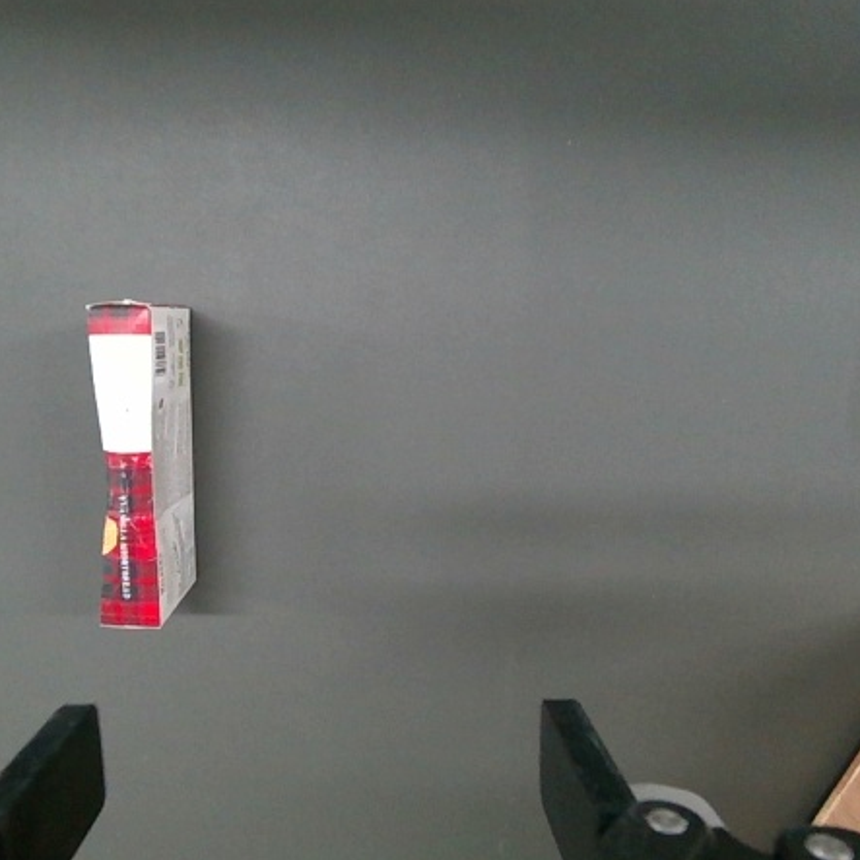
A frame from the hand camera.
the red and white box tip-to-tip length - 20 cm.
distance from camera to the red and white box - 45 cm.
